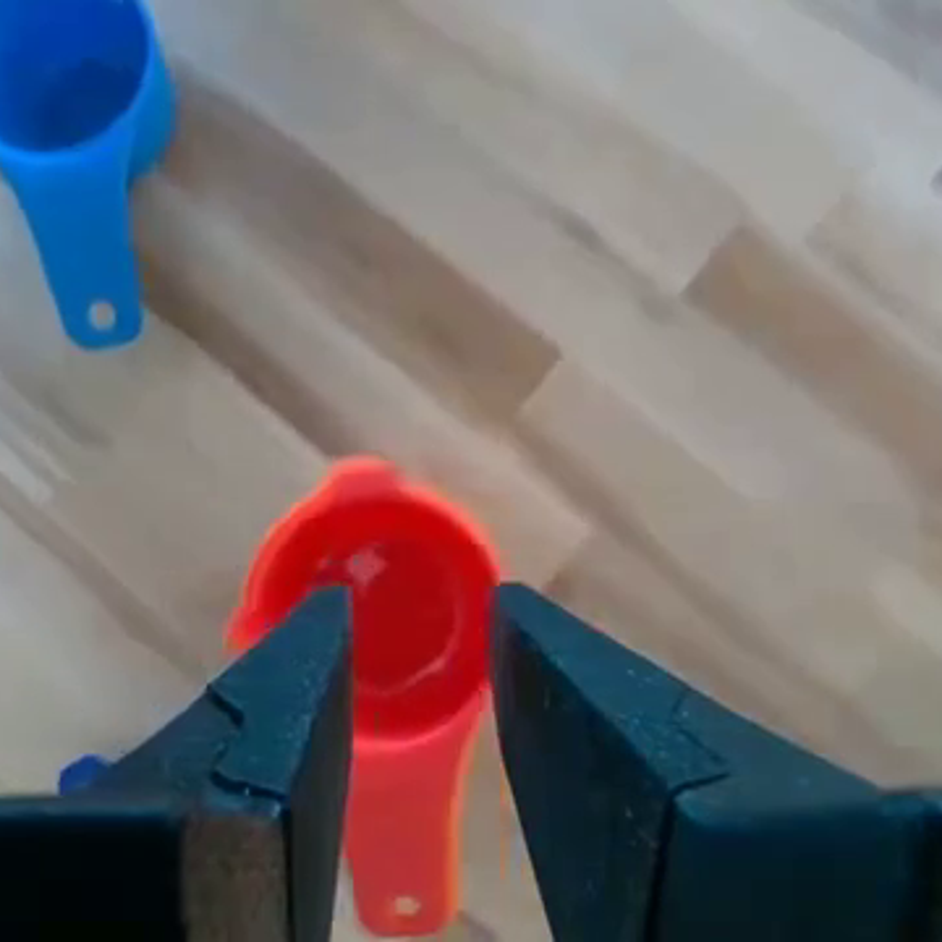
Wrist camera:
(1) To make space for a caption beside the blue cup at [56, 90], away from the red measuring cup at [375, 537], should the image be padded on the right or left edge?
Solution: Left
(2) If someone who confuses left with right were asked to point at the object on the right here, which would they point at, the red measuring cup at [375, 537] or the blue cup at [56, 90]?
Solution: The blue cup
(3) Were the photo printed and hung upside down on a wall, which of the blue cup at [56, 90] or the red measuring cup at [375, 537] would be seen nearer the ceiling?
Solution: The red measuring cup
